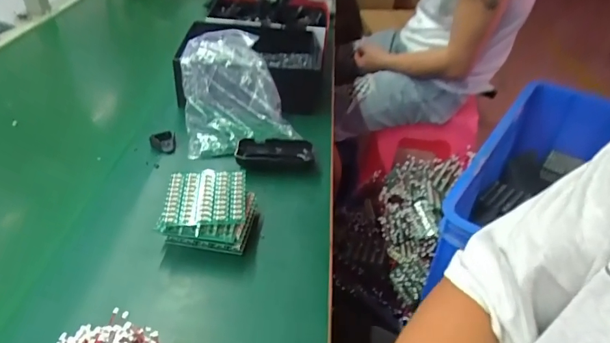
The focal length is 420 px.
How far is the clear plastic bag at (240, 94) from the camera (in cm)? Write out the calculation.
Endpoints: (232, 29), (232, 154)
True size ≈ 19.2 cm
Size in the image = 154 − 29 = 125 px
Distance from the camera = focal length × true size ÷ size in the image = 420 × 19.2 ÷ 125 = 64.5 cm
